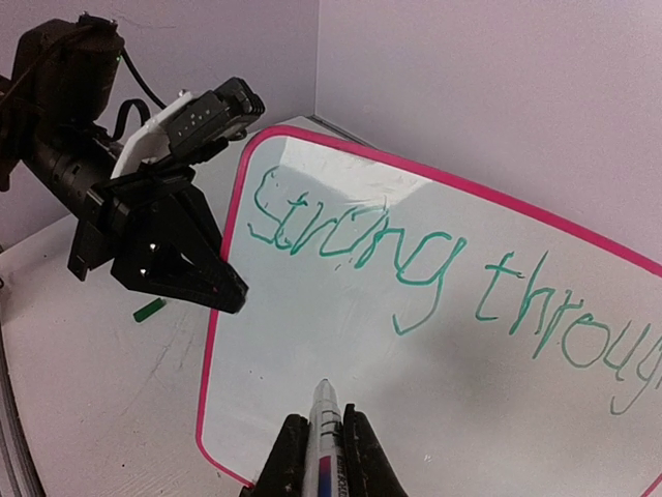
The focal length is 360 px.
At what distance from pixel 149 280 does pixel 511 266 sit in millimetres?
209

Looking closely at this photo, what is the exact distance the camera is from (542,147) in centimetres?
45.7

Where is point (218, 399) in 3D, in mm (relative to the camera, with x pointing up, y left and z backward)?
(-112, 79, -244)

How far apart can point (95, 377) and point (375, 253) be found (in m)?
0.357

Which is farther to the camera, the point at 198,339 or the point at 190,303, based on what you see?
the point at 190,303

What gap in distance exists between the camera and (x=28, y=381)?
0.314 m

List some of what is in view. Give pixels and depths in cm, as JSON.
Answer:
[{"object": "marker", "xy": [320, 426], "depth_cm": 8.5}]

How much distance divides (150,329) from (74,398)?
128 mm

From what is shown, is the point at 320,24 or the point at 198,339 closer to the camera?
the point at 198,339

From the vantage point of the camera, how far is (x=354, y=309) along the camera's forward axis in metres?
0.193

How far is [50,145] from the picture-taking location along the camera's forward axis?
0.620 ft

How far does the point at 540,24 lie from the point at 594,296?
43.2 centimetres

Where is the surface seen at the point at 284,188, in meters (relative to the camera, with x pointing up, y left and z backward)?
(0.034, 0.021, -0.194)

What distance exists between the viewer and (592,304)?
147 mm

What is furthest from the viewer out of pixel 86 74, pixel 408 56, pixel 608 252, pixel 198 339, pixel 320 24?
pixel 320 24

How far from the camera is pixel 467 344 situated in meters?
0.174

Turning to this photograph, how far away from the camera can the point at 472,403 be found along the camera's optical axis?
0.582 feet

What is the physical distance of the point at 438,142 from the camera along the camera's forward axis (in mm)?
618
